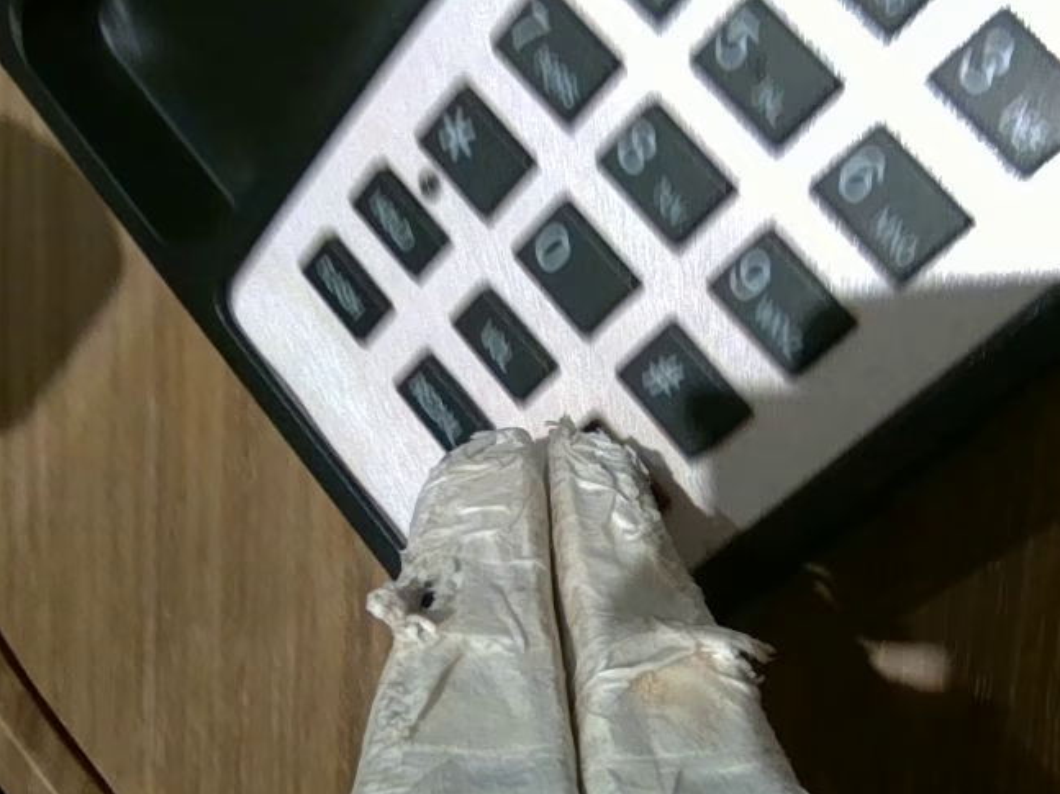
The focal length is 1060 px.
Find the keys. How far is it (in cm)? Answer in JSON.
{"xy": [577, 261], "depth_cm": 13.0}
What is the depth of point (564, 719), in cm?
8.4
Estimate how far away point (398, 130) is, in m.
0.140
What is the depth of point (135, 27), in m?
0.172
